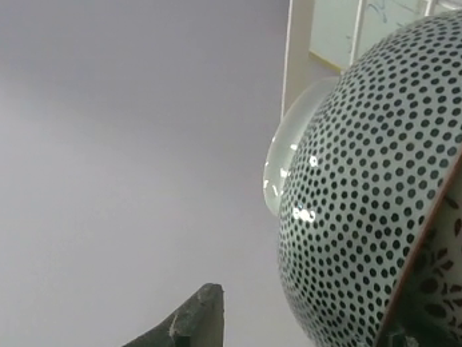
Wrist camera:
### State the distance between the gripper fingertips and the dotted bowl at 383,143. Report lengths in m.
Close to 0.057 m.

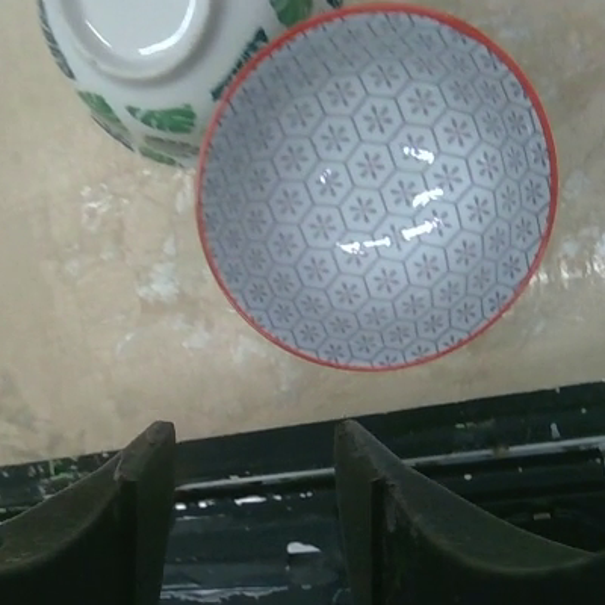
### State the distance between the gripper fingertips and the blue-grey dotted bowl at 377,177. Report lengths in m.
Close to 0.112 m.

